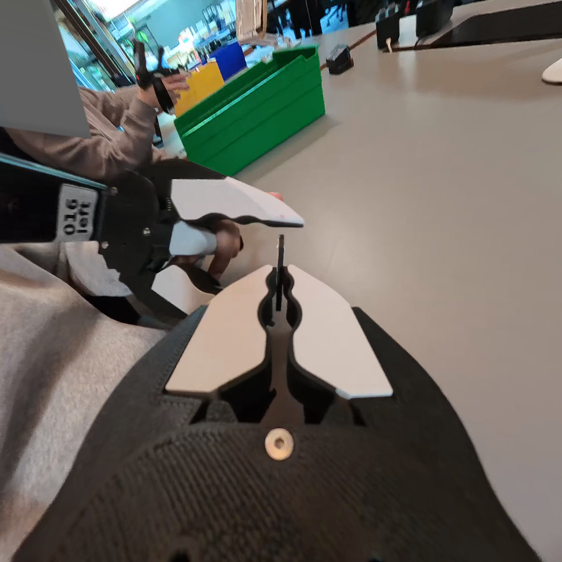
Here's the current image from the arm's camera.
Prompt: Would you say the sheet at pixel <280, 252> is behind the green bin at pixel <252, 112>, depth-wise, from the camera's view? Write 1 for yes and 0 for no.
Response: 0

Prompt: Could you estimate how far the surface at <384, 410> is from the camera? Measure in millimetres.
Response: 61

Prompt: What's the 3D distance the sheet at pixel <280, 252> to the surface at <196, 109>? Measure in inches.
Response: 23.0

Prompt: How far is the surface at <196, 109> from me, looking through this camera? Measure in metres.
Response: 0.542

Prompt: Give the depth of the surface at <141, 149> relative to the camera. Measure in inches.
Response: 32.3

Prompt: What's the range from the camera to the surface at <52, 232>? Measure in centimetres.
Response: 14.4

